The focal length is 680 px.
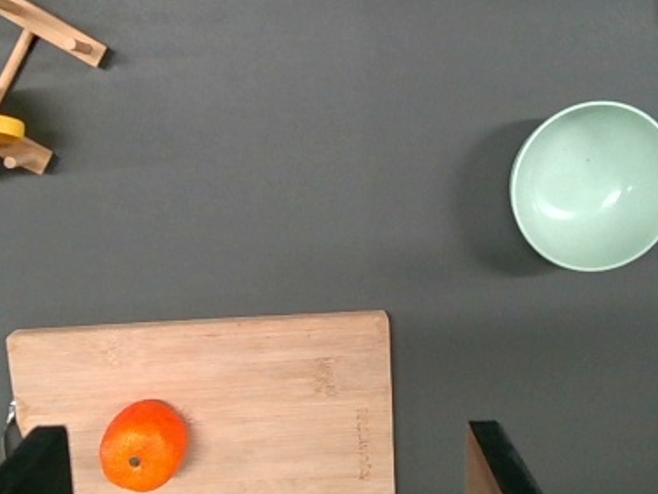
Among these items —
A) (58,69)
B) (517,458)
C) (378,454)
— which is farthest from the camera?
(378,454)

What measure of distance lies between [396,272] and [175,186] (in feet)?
0.669

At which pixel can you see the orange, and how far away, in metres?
(146, 442), 0.551 metres

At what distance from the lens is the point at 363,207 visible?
1.915ft

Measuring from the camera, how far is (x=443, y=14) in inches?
21.77

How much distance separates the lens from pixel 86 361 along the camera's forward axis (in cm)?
58.9

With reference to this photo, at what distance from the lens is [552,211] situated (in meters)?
0.578

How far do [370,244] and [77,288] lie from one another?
0.257 meters

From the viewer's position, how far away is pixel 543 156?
568 millimetres

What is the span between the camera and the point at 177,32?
547 millimetres

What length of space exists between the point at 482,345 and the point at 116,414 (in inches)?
12.97

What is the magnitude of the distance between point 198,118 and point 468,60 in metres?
0.231

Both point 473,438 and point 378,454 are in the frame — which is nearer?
point 473,438

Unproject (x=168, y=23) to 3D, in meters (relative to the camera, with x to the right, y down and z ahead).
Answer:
(-0.132, -0.184, 0.545)

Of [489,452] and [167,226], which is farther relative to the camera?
[167,226]

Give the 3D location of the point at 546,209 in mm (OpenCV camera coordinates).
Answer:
(184, -32, 578)

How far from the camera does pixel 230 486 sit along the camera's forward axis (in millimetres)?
619

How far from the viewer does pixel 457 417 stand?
2.054 feet
